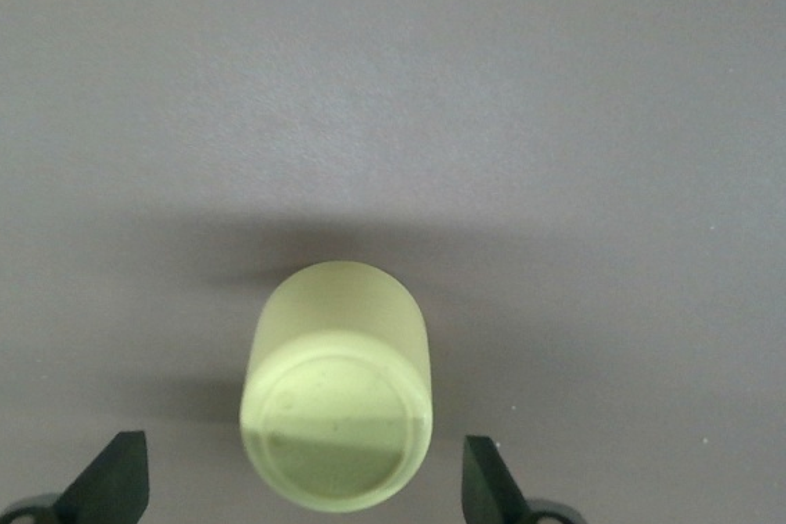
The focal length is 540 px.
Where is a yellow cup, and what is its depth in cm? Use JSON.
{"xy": [337, 388], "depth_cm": 15.1}
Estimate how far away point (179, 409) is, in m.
0.239
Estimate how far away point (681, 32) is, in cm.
21.8
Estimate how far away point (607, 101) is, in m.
0.222
